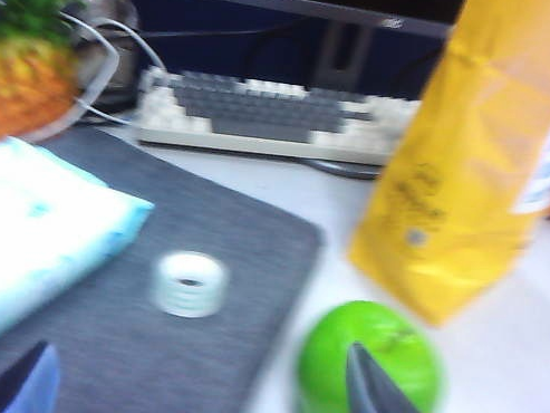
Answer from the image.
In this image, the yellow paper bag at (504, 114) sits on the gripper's right.
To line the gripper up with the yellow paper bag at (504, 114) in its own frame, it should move 0.169 m to the right and 0.059 m down.
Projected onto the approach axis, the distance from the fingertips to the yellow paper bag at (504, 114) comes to 0.229 m.
